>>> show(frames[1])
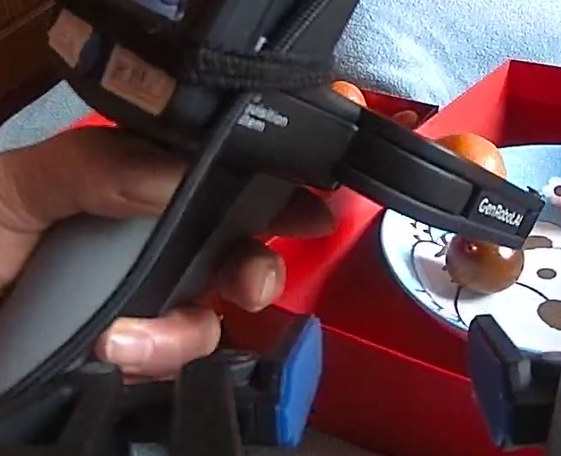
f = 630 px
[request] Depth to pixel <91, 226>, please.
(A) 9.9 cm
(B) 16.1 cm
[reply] B
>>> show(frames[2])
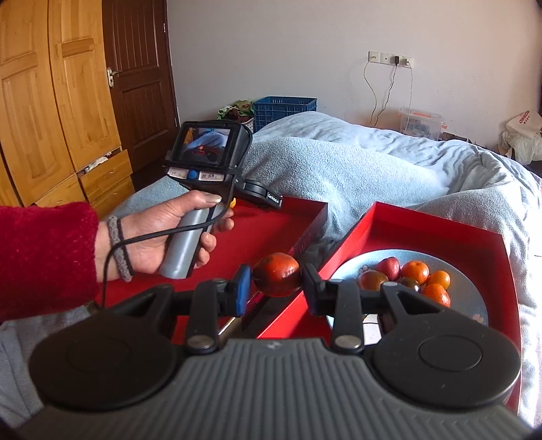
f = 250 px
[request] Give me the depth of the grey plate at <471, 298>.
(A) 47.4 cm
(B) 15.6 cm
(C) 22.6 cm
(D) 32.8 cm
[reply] C
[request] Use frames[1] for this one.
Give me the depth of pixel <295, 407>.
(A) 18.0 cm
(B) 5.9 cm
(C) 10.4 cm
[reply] C
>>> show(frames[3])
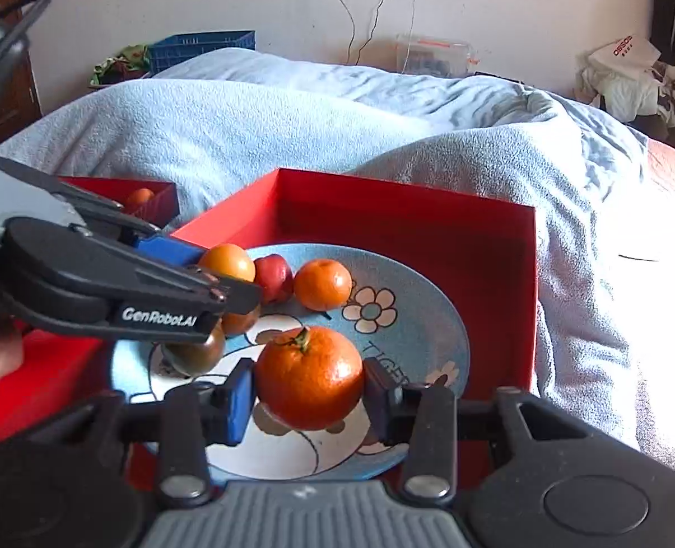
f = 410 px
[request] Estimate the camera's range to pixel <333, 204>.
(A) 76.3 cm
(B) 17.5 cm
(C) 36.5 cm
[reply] C
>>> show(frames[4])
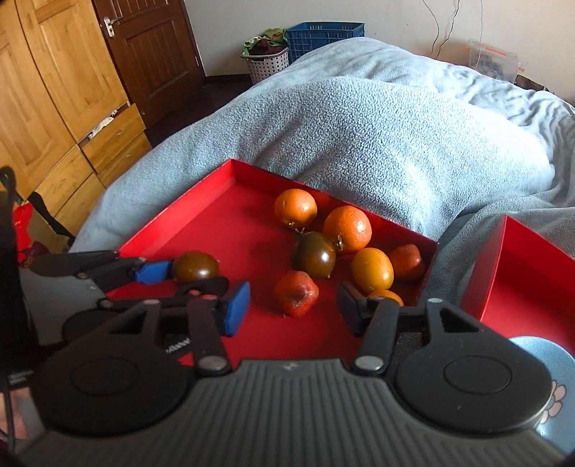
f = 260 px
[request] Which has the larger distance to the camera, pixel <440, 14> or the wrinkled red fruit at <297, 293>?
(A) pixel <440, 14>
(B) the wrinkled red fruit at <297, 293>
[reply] A
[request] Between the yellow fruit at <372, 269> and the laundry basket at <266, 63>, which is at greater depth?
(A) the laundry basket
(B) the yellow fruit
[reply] A
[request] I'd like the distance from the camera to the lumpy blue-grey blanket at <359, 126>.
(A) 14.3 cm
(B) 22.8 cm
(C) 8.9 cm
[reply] B
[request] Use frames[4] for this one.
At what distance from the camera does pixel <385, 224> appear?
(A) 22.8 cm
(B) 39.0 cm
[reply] A
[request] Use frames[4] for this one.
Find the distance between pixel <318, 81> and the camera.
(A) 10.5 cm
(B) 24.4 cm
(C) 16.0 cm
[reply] B
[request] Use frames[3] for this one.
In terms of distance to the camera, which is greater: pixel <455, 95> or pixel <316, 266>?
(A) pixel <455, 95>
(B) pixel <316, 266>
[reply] A
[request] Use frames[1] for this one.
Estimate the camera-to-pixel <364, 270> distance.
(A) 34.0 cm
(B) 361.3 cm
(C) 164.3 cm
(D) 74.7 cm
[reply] A
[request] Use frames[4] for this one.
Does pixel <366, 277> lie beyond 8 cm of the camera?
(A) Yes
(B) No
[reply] A
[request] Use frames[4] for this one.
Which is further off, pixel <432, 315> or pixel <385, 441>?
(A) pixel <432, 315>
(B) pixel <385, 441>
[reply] A
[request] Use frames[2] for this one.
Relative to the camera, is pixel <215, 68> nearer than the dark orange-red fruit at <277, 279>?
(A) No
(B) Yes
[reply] A
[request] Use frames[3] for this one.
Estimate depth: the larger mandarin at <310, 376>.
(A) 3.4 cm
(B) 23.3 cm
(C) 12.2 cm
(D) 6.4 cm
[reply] C
